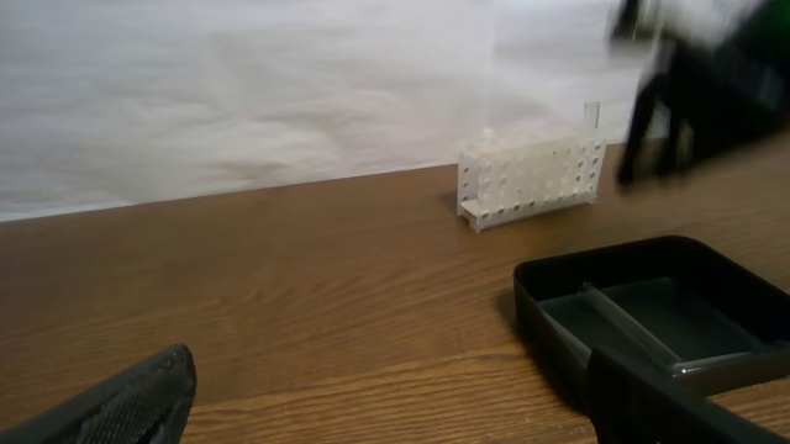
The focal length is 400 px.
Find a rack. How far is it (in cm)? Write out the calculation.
Location: (531, 184)
Edge pixels: (458, 187), (604, 149)
Apparent size = √((604 − 458)² + (187 − 149)²) = 151 px
Actual size ≈ 18.5 cm
Depth = focal length × actual size ÷ apparent size = 400 × 18.5 ÷ 151 = 49.0 cm
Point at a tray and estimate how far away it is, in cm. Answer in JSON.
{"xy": [654, 313], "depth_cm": 34.5}
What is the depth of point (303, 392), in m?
0.300
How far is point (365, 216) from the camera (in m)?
0.531
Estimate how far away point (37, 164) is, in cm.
55.4
